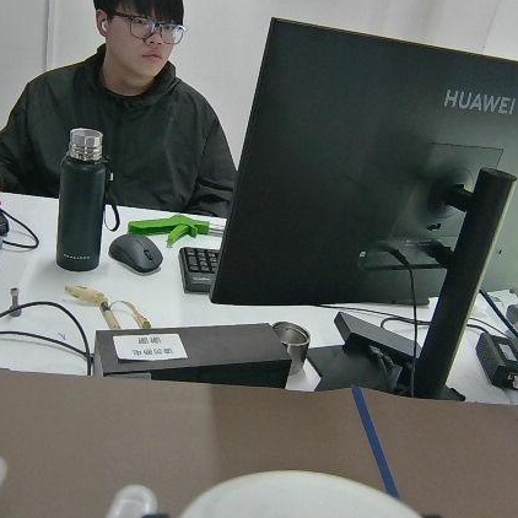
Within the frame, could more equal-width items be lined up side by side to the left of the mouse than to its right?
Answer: No.
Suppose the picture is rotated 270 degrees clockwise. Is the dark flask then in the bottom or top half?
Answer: Bottom.
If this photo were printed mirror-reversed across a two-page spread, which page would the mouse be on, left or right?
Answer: Right.
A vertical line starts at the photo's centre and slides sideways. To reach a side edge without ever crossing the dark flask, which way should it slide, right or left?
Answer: Right.
